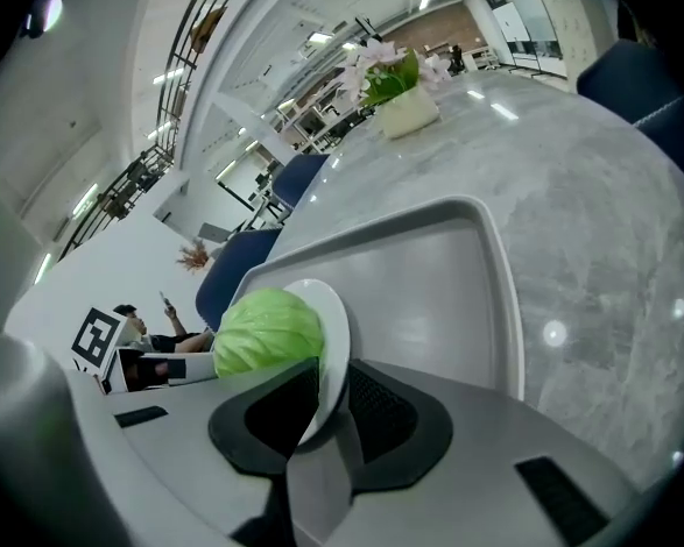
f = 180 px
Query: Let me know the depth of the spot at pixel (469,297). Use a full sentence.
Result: The depth at the spot at pixel (469,297) is 10.2 cm.
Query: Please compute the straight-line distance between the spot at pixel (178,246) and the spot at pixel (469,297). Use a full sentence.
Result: The actual distance between the spot at pixel (178,246) and the spot at pixel (469,297) is close to 305.1 cm.
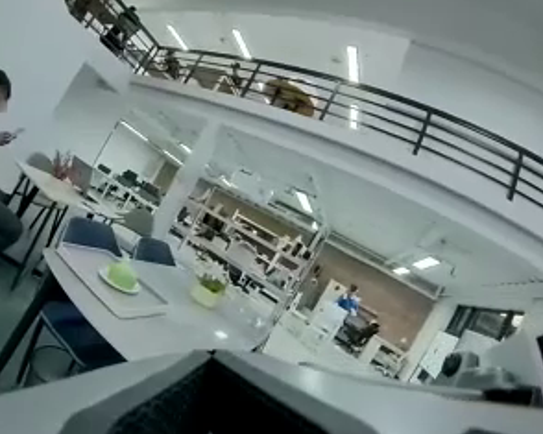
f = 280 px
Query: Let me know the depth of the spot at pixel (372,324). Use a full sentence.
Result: The depth at the spot at pixel (372,324) is 635.9 cm.
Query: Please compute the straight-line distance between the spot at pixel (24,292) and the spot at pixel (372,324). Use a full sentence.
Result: The actual distance between the spot at pixel (24,292) and the spot at pixel (372,324) is close to 670.0 cm.
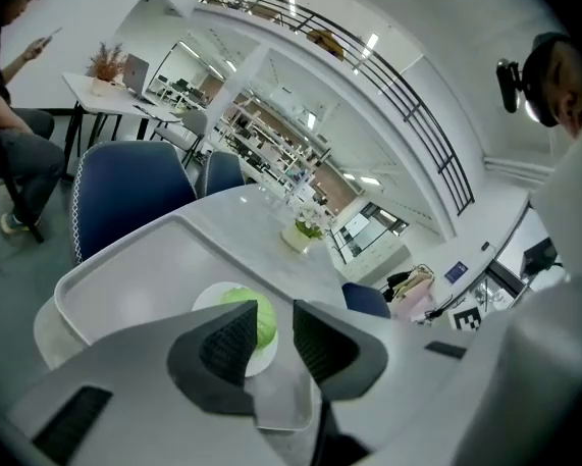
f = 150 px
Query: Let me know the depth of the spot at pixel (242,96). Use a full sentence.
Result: The depth at the spot at pixel (242,96) is 235.4 cm.
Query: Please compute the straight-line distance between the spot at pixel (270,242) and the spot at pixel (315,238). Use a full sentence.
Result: The actual distance between the spot at pixel (270,242) and the spot at pixel (315,238) is close to 18.8 cm.
